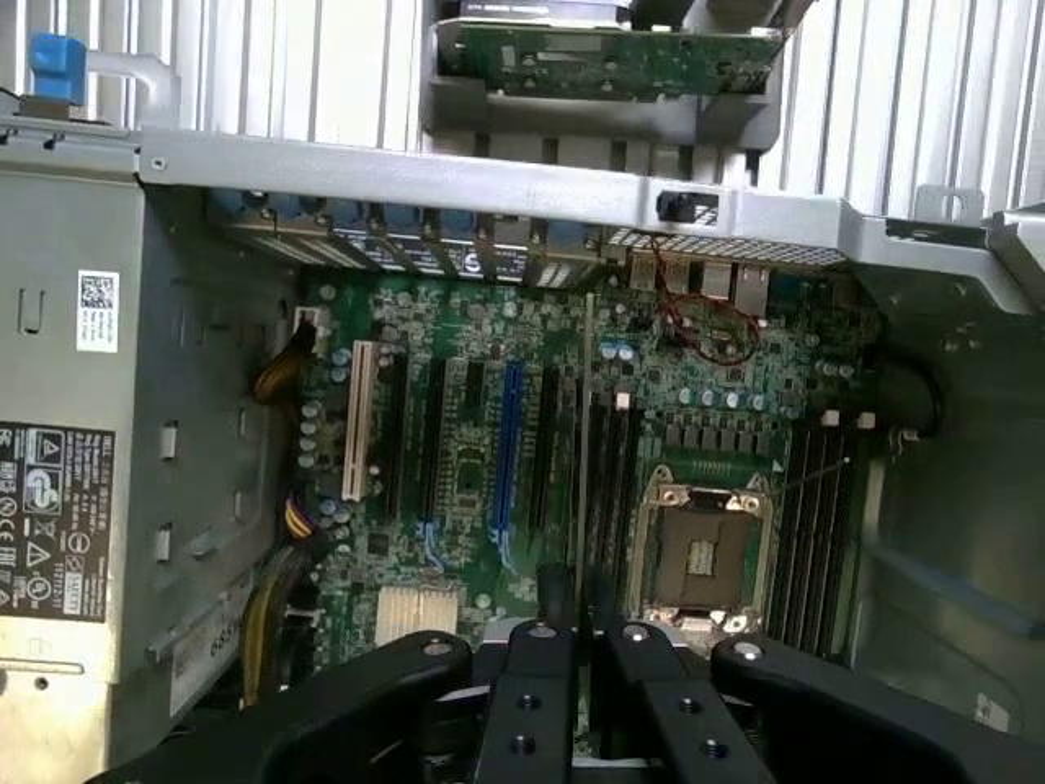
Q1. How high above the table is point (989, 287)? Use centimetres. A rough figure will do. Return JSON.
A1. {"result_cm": 14}

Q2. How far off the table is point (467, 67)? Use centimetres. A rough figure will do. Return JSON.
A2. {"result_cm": 4}

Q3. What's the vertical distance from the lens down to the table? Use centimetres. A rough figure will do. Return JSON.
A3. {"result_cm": 36}

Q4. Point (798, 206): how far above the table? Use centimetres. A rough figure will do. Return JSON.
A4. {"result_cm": 16}

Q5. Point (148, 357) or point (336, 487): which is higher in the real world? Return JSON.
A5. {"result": "point (148, 357)"}

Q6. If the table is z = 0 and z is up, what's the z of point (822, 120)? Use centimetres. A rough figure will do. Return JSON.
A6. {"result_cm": 0}

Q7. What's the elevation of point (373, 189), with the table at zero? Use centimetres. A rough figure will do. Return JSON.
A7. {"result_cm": 16}

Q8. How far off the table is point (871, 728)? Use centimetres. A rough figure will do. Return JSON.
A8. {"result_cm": 28}

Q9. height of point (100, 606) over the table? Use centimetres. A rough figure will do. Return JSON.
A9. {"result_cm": 14}

